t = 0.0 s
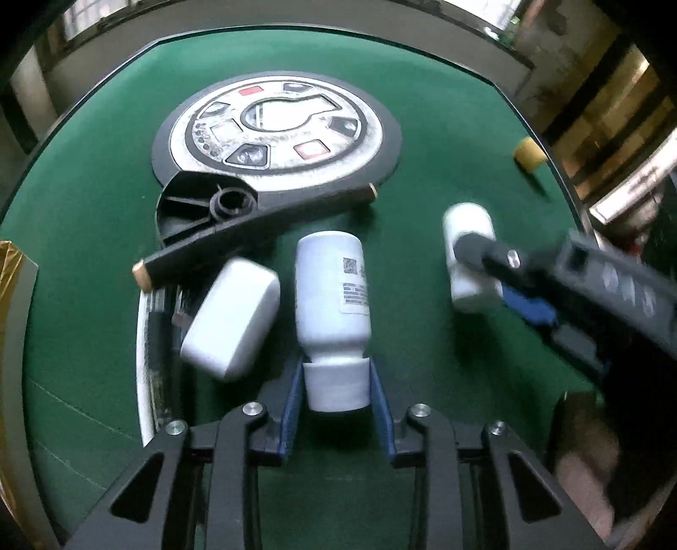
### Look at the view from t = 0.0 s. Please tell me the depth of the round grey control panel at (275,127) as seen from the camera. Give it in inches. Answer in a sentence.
Seen from the camera, the round grey control panel at (275,127) lies at a depth of 7.2 inches.

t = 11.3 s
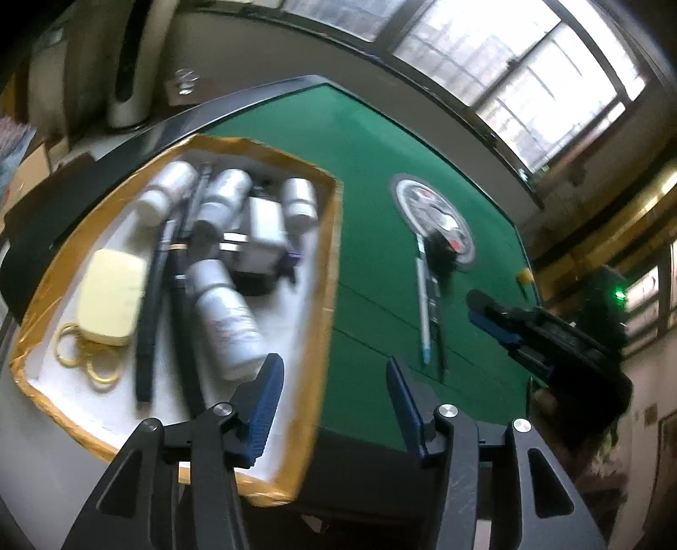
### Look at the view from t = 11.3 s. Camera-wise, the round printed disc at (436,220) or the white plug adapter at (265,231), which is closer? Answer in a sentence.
Between the white plug adapter at (265,231) and the round printed disc at (436,220), the nearer to the camera turns out to be the white plug adapter.

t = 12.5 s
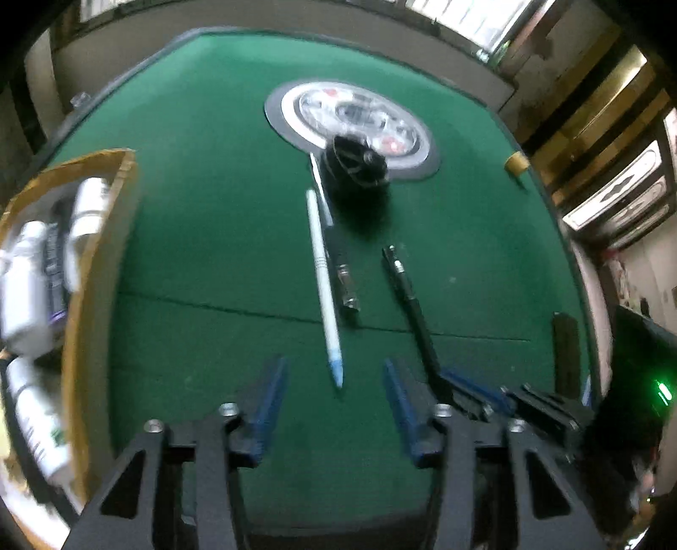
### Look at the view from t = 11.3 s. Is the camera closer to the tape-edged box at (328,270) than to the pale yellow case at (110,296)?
no

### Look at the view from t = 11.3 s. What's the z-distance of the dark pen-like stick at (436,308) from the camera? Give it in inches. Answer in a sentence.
The z-distance from the camera to the dark pen-like stick at (436,308) is 11.8 inches.

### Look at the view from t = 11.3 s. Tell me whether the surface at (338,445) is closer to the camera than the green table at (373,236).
yes

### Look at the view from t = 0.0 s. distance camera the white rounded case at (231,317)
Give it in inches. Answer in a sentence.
The distance between the lens and the white rounded case at (231,317) is 3.6 inches.

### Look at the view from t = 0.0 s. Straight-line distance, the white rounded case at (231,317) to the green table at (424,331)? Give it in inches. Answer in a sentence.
The distance from the white rounded case at (231,317) to the green table at (424,331) is 4.2 inches.

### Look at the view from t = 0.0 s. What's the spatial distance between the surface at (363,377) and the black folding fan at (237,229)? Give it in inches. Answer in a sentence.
distance from the surface at (363,377) to the black folding fan at (237,229) is roughly 3.2 inches

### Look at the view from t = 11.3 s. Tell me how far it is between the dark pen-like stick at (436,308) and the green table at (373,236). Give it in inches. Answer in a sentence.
The real-world distance between the dark pen-like stick at (436,308) and the green table at (373,236) is approximately 4.7 inches.

